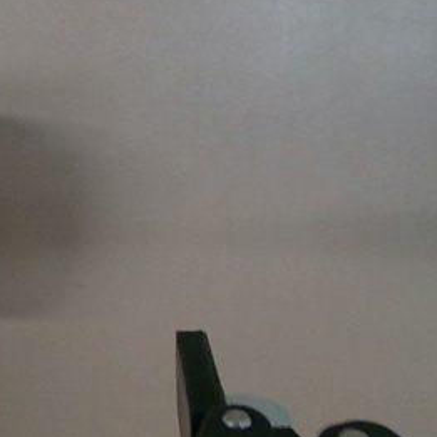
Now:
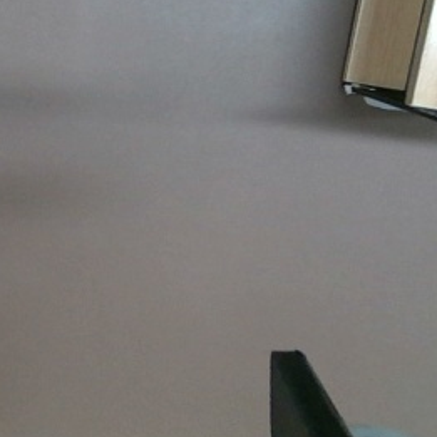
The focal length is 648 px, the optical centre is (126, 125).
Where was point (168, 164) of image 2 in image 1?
out of view
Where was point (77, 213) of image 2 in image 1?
[333, 384]
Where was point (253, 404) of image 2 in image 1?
out of view
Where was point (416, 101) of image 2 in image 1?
out of view
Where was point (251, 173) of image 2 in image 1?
out of view
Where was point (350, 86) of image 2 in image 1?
out of view
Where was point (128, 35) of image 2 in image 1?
[405, 145]
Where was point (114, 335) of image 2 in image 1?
out of view
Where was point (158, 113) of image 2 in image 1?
out of view
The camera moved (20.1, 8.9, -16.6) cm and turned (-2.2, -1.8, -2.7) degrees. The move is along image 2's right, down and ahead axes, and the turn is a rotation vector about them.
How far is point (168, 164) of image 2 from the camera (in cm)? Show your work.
In image 1: out of view, so can't triangulate
Estimated depth ≈ 61.6 cm
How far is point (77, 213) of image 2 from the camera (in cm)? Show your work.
In image 1: (333, 384)
Lens distortion: small
With the camera's turn undone = (333, 384) rotated by (2.2, 1.8, 2.7) degrees = (341, 368)
Disparity in x = 341 − 77 = 264 px
Pixels from centre = 341 − 126 = 215 px
Depth = (focal length × move right − pixels from centre × move ahead) / disparity = (648 × 20.1 − 215 × (-16.6)) / 264 = (13024.8 − (-3569)) / 264 = 16593.8 / 264 = 62.9 cm
